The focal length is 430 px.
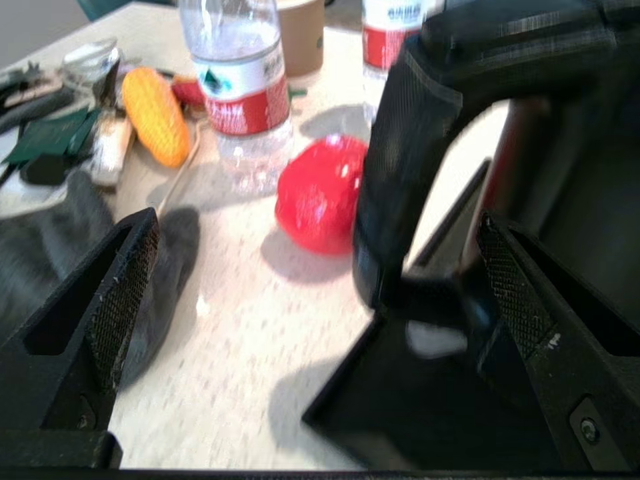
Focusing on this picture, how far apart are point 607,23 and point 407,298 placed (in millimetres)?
122

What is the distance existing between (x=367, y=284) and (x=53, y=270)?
0.231m

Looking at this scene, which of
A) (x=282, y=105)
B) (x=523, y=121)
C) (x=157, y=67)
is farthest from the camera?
(x=157, y=67)

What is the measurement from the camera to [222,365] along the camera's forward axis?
0.267 m

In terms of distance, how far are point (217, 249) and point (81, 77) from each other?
36.0cm

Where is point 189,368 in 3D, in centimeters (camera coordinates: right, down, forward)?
(-8.3, 8.1, 26.8)

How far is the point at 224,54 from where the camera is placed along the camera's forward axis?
0.913ft

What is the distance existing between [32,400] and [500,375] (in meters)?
0.212

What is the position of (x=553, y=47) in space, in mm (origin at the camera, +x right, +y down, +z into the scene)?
(60, -50, 119)

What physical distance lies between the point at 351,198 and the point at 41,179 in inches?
11.84

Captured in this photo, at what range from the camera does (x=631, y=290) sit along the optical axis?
0.159m

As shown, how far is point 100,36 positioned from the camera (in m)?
0.679

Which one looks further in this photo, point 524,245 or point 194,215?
point 194,215

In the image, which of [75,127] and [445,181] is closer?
[445,181]

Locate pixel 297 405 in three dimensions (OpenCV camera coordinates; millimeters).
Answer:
(-13, 94, 246)

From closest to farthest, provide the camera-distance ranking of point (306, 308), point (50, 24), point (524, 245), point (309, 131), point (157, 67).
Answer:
point (524, 245) → point (306, 308) → point (309, 131) → point (157, 67) → point (50, 24)

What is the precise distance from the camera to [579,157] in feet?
0.455

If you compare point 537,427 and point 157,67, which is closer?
point 537,427

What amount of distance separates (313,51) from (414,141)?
369 mm

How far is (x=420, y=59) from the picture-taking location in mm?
126

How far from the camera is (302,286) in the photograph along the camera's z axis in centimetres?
29.7

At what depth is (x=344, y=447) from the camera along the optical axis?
22.4cm

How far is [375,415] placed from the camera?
0.237 meters
